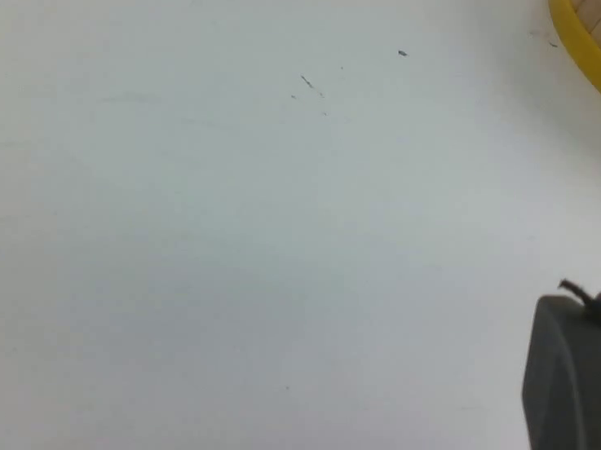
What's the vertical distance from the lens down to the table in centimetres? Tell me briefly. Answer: The lens's height over the table is 18.8 centimetres.
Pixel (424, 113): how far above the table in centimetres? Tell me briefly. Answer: Pixel (424, 113) is 0.0 centimetres above the table.
